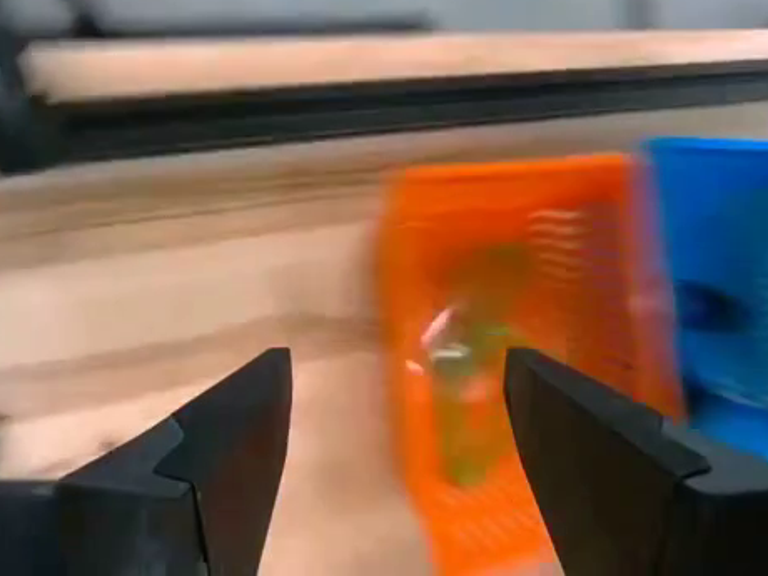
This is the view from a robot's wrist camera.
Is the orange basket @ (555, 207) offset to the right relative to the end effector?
yes
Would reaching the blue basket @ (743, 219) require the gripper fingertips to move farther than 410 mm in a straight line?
no
